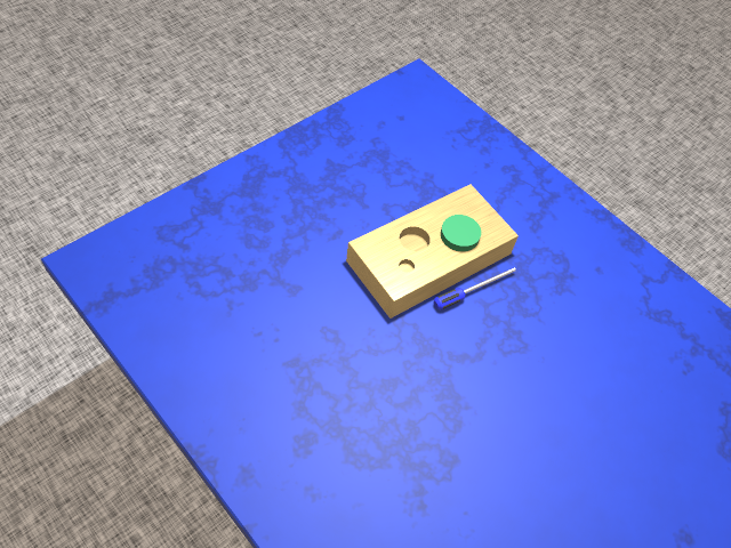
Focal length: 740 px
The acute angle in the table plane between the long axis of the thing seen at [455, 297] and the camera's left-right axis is 29°.
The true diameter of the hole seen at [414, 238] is 4 cm.
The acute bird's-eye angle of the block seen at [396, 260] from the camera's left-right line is 33°.
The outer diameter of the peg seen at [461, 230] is 5 cm.
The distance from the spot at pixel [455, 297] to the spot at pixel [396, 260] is 9 cm.
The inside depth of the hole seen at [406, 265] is 1 cm.
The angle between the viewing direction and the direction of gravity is 34°.
